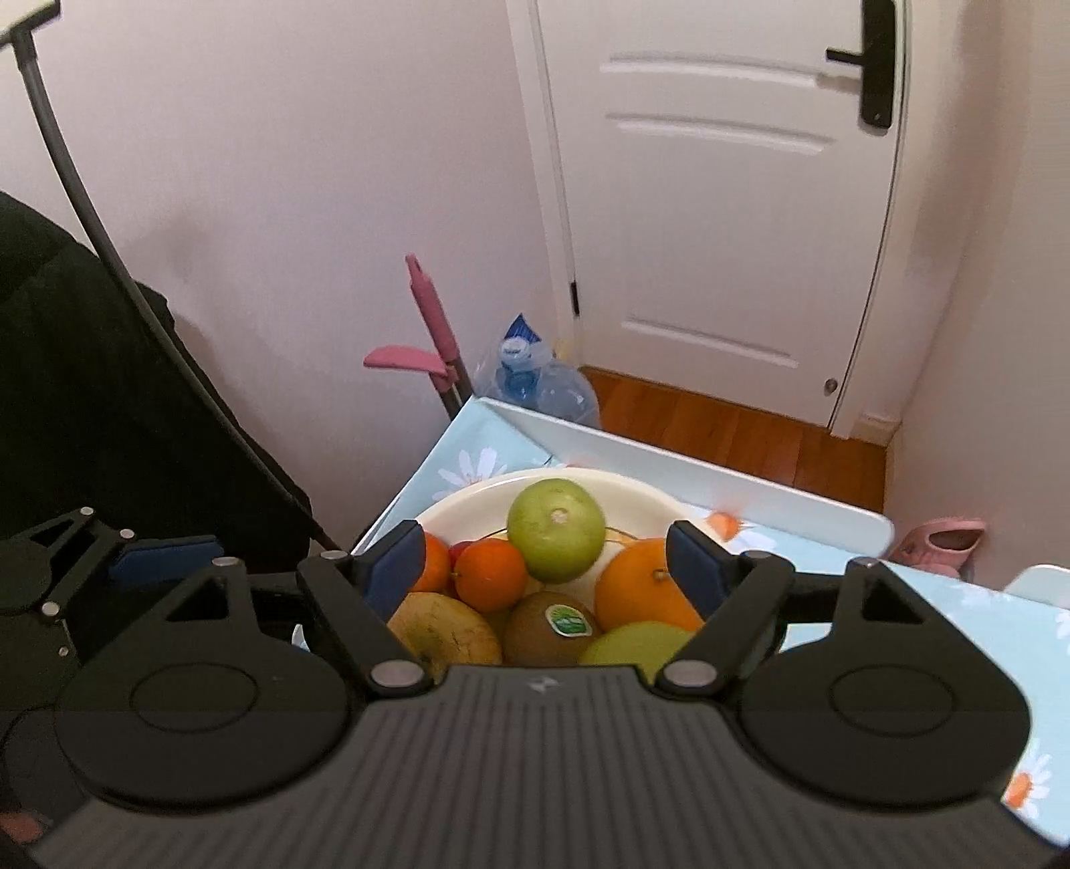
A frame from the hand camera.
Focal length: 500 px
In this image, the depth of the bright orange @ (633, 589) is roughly 21.0 centimeters.
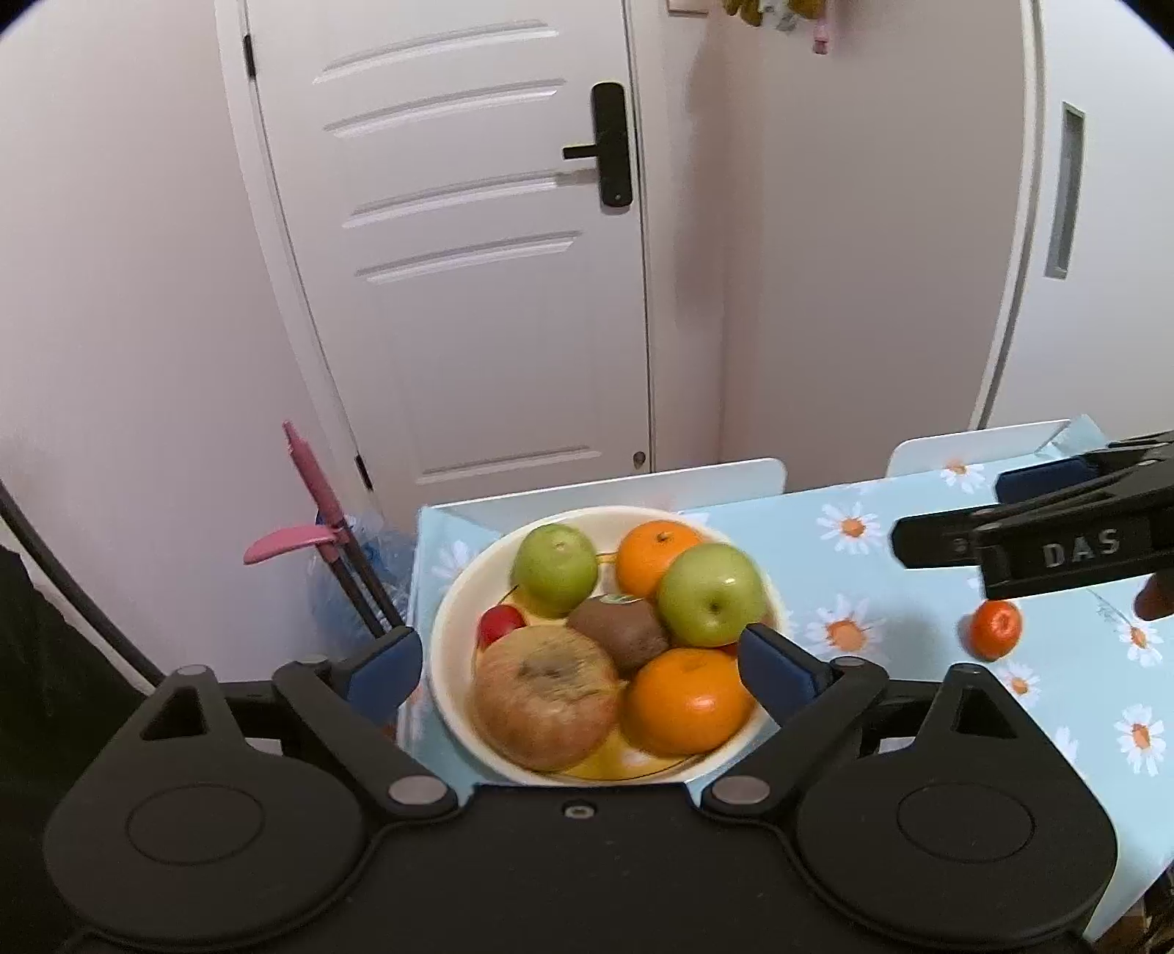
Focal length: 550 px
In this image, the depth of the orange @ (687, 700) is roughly 24.3 centimeters.
